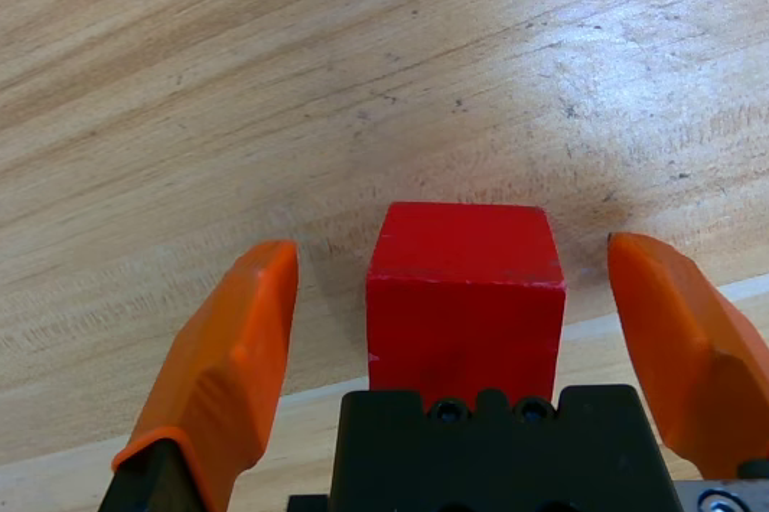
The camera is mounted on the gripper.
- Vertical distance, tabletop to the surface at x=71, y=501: 0.00 m
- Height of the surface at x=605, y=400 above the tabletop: 0.07 m
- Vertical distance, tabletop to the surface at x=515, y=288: 0.04 m
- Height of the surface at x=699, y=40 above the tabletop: 0.00 m
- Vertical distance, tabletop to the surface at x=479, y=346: 0.04 m
